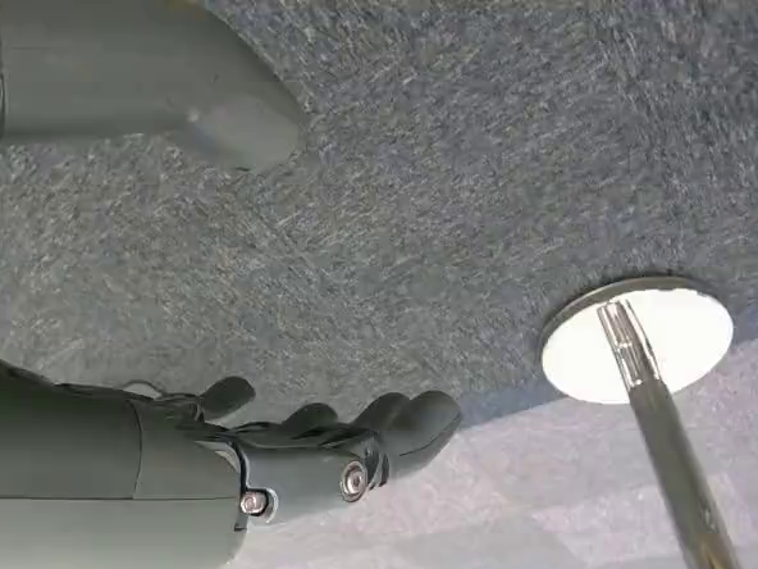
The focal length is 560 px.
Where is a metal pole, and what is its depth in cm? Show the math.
Pixel: (662, 410)
Opposite edges: (655, 471), (694, 455)
Size in the image = √((694 − 655)² + (471 − 455)²) = 42 px
Actual size ≈ 5.9 cm
Depth = focal length × actual size / size in the image = 560 × 5.9 / 42 = 78.7 cm
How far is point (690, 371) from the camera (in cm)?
102.1
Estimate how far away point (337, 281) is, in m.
0.98
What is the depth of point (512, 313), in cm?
100.4
